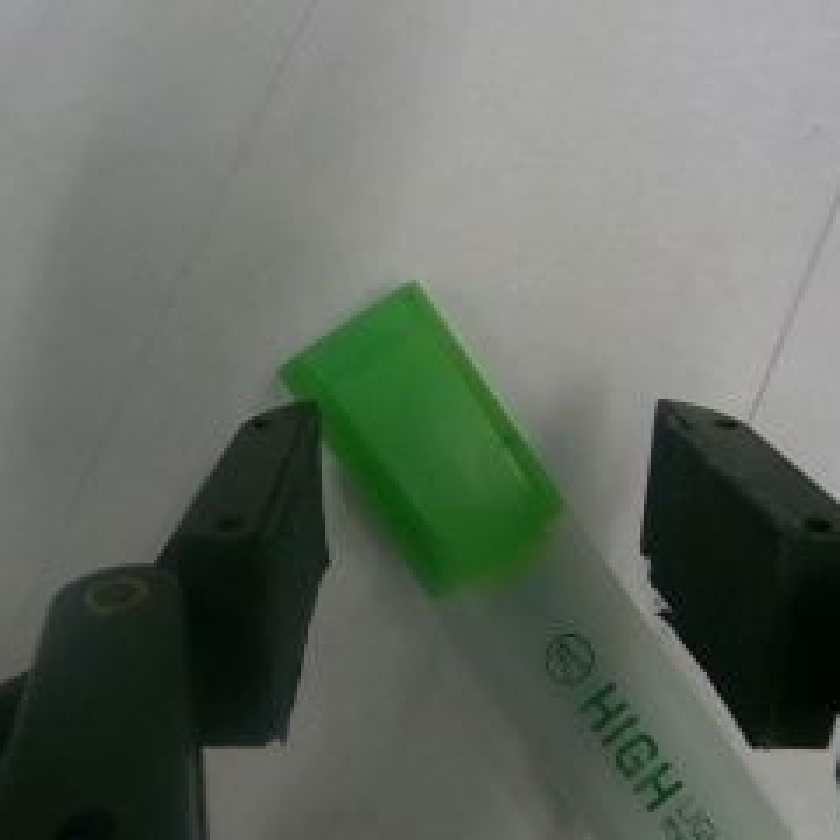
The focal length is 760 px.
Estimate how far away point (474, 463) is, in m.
0.104
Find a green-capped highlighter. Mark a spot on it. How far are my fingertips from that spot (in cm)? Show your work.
Where the fingertips would meet: pixel (478, 463), depth: about 11.2 cm
Green-capped highlighter: pixel (432, 453), depth: about 10.4 cm
Ahead = object depth - fingertip depth = 10.4 - 11.2 = -0.8 cm
Right of the fingertips: about -0.7 cm
Down from the fingertips: about -0.2 cm
Distance = sqrt(ahead^2 + right^2 + down^2) = sqrt((-0.8)^2 + (-0.7)^2 + (-0.2)^2) = 1.1 cm
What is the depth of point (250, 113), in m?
0.117
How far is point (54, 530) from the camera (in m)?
0.113
